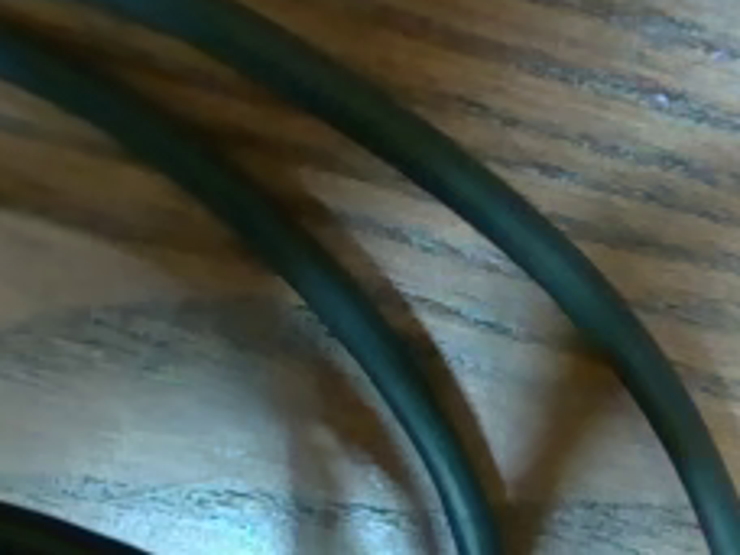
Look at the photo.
Please give distance of the spot at pixel (235, 394) from the spot at pixel (533, 485). Answer in mm.
Answer: 28 millimeters
Estimate the camera's range to the spot at pixel (235, 394). Answer in mm.
Answer: 94 millimeters
How far is the spot at pixel (524, 40) away from the spot at pixel (89, 352) in mm?
Answer: 45 millimeters
What's the straight distance from the spot at pixel (53, 60) over to the spot at pixel (517, 79) in mm?
Answer: 35 millimeters
So how far away from us is the spot at pixel (524, 40) in this picture in mm?
Answer: 79 millimeters
Along the viewing direction, how far away is the spot at pixel (517, 79) in mm?
Answer: 80 millimeters
camera to the spot at pixel (53, 60) distance pls
Answer in mm.
Answer: 80 millimeters
